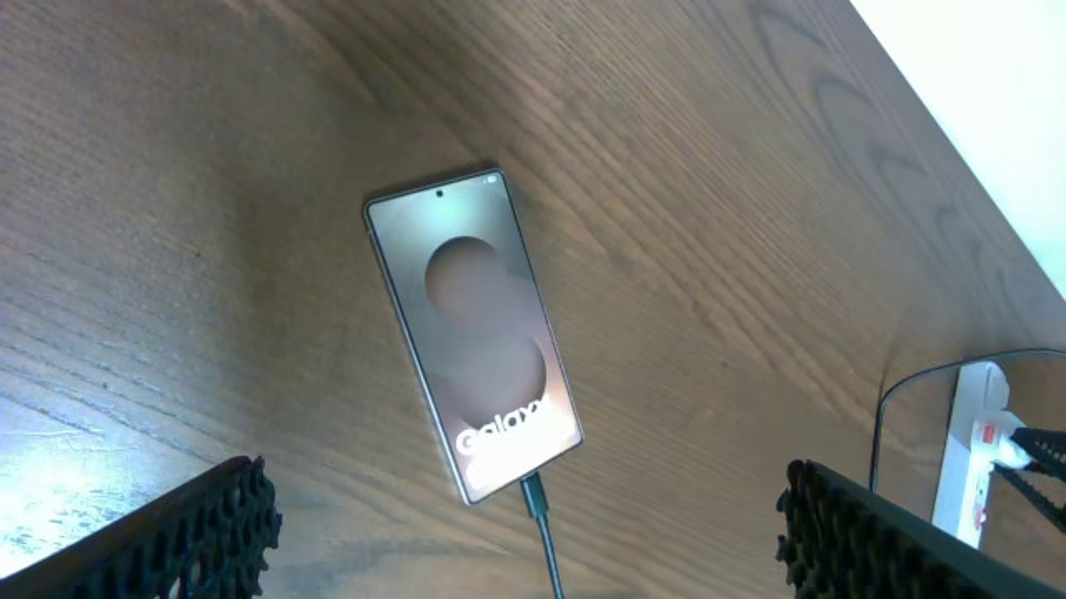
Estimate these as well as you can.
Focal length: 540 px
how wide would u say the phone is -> 76 mm.
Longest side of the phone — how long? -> 159 mm.
